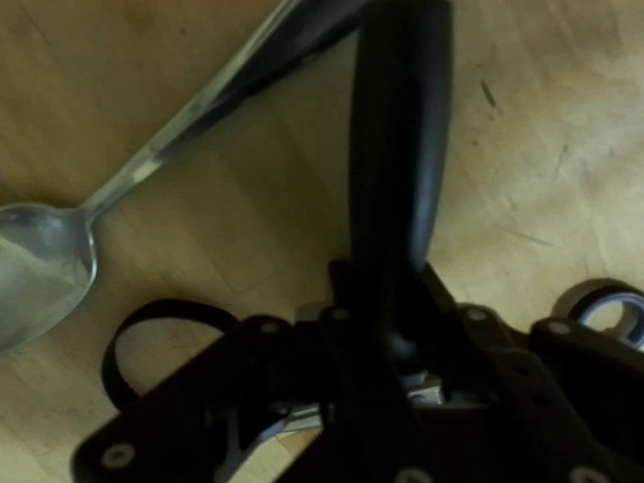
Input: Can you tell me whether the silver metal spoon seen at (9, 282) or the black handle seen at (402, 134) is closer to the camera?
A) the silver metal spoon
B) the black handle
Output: B)
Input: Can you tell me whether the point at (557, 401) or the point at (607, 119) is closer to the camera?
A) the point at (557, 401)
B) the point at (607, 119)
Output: A)
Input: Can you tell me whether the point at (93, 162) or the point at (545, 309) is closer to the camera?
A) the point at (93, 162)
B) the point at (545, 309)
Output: A)
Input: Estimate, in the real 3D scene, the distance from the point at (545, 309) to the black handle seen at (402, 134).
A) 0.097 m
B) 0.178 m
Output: A)
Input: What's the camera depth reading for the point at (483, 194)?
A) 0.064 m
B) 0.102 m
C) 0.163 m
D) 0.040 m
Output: C)
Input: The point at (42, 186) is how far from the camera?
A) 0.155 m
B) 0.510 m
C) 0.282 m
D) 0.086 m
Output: A)
